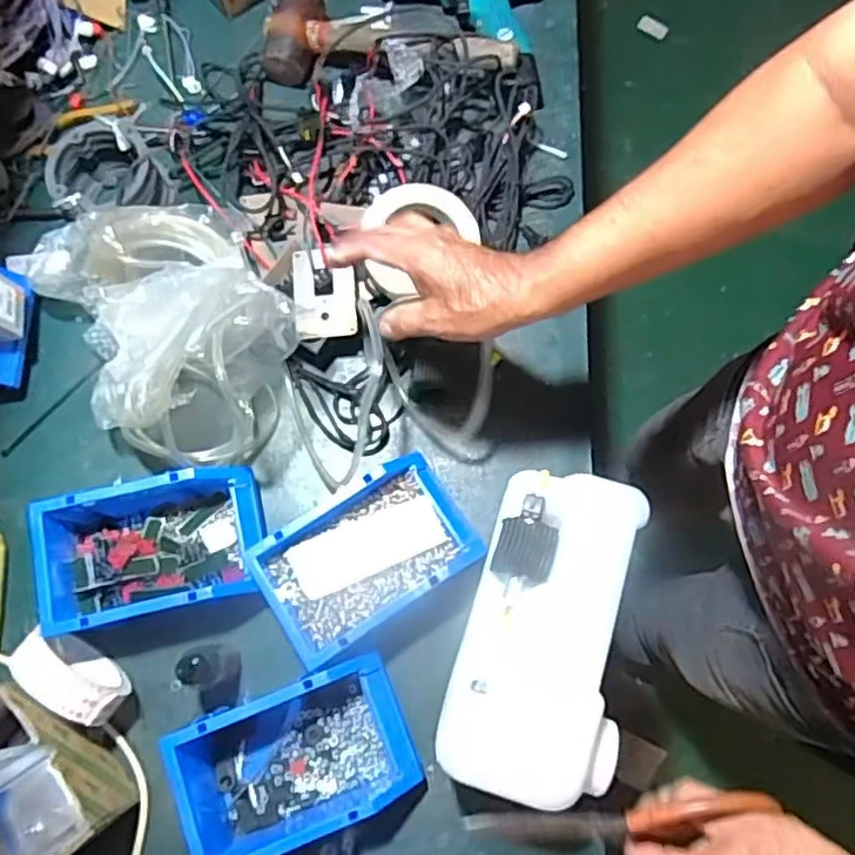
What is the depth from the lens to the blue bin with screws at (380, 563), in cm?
63.3
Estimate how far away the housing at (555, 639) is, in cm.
56.2
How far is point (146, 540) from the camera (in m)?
0.595
